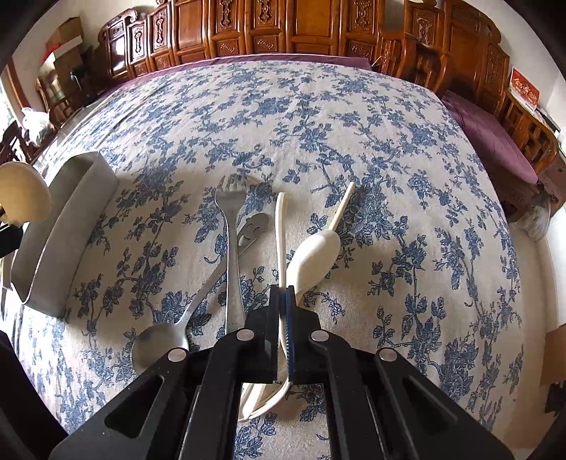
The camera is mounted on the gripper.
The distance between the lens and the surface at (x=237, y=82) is 35 cm.
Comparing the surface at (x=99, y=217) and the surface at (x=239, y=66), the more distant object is the surface at (x=239, y=66).
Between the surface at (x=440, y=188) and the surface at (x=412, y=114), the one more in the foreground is the surface at (x=440, y=188).
